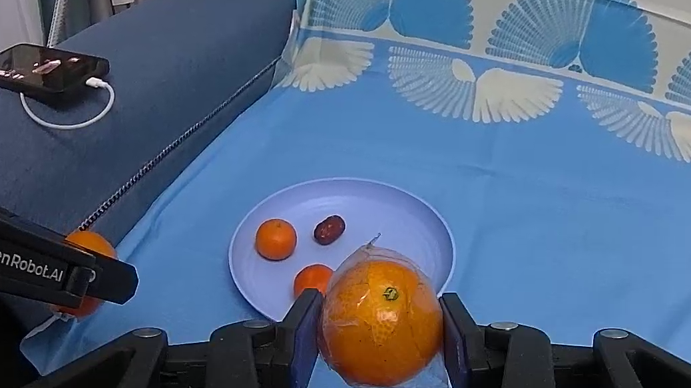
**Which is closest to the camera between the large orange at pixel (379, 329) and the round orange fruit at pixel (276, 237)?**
the large orange

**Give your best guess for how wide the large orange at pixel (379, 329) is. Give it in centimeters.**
roughly 3 centimeters

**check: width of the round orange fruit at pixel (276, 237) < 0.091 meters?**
yes

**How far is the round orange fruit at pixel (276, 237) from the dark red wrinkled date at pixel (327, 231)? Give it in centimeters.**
roughly 5 centimeters

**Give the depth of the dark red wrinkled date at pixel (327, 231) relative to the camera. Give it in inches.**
roughly 18 inches

